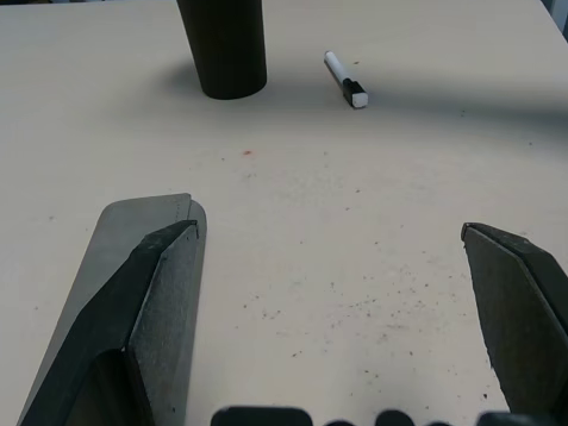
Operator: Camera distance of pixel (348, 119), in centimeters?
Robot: Estimated at 35 cm.
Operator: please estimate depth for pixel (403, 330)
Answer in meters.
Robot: Somewhere near 0.20 m.
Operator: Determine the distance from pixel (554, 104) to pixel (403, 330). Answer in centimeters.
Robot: Straight line: 23 cm.
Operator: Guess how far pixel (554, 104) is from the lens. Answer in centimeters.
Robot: Close to 33 cm.
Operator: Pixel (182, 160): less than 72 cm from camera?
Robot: Yes.
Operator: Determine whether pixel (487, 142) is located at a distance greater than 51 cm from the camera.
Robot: No.
